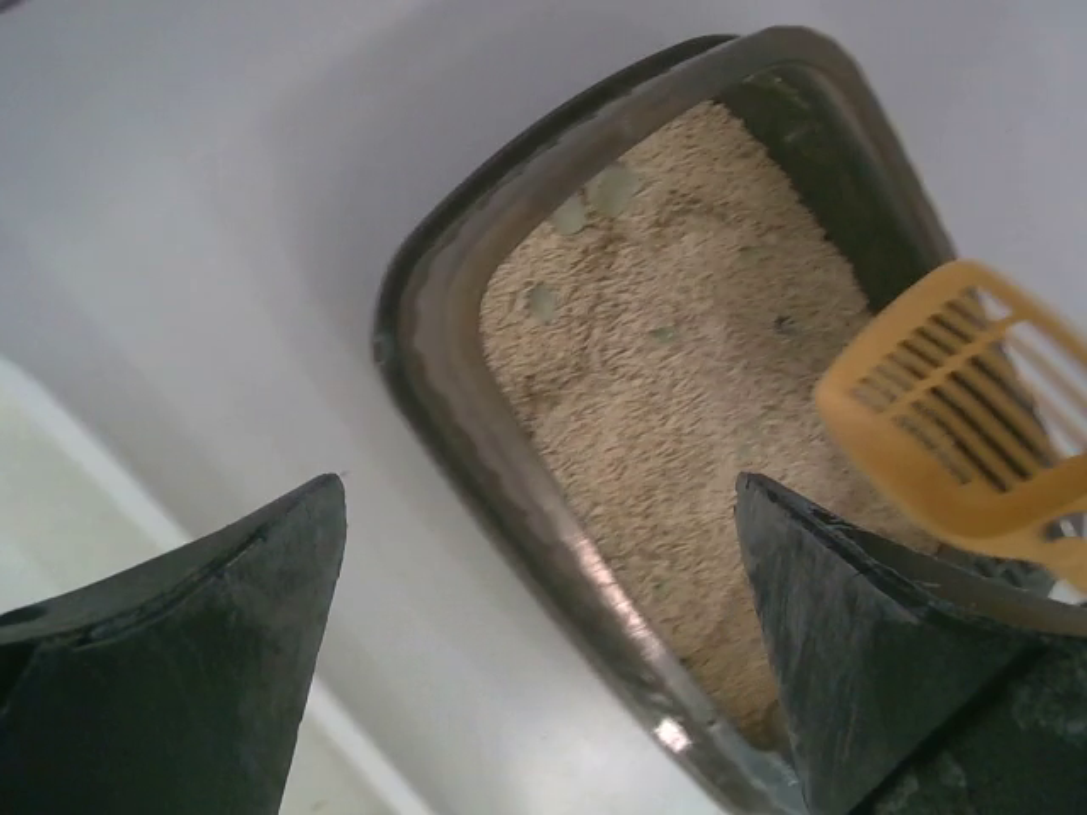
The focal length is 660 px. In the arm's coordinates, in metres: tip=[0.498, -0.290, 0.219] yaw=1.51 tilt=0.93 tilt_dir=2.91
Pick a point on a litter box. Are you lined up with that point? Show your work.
Litter box: pixel (799, 92)
Going straight down, the gripper lands at: (472, 464)
Error right in the image ≈ 0.160 m
Error up in the image ≈ 0.178 m
Image right, in the arm's axes = (cos(yaw), sin(yaw)) = (cos(1.51), sin(1.51)) = (0.061, 0.998)
Image up, in the arm's axes = (-sin(yaw), cos(yaw)) = (-0.998, 0.061)
Move = error right · image right + error up · image up = 0.160 · (0.061, 0.998) + 0.178 · (-0.998, 0.061) = (-0.168, 0.171) m
New position = tip + move = (0.498, -0.290) + (-0.168, 0.171) = (0.330, -0.119) m
Length of the move = √((-0.168)² + 0.171²) = 0.240 m
Lined up (within 0.02 m)? 0.240 ≥ 0.02, so no
